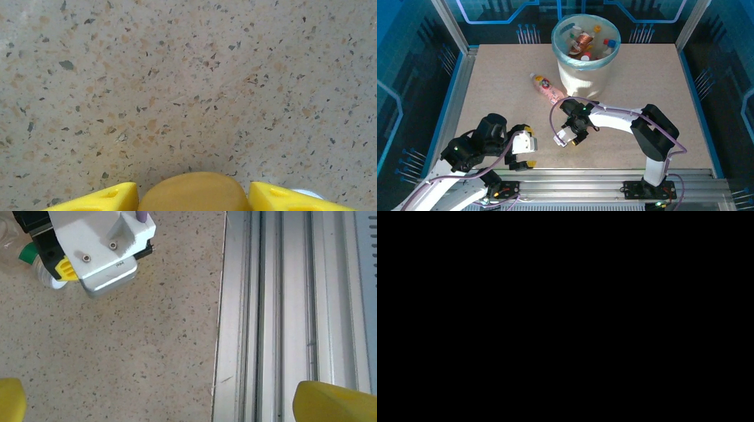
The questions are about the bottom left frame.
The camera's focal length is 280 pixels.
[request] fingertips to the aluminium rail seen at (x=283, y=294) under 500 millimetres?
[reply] Yes
